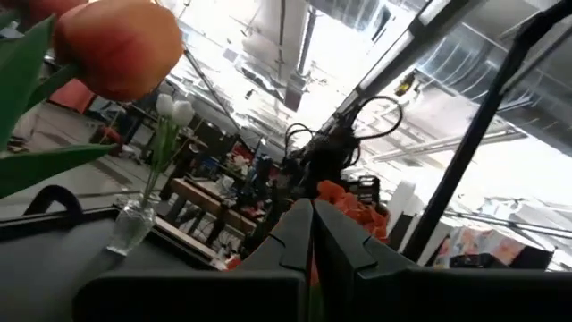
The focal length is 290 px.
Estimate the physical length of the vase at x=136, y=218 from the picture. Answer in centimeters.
I'd put the vase at x=136, y=218 at 11.6 centimeters.
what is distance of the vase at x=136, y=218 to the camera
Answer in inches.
Estimated at 22.9 inches.
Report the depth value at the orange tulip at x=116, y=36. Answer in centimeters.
Somewhere near 10.6 centimeters.
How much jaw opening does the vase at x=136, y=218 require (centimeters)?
roughly 7.0 centimeters
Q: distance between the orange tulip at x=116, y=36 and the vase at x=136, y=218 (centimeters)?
Around 55.7 centimeters.
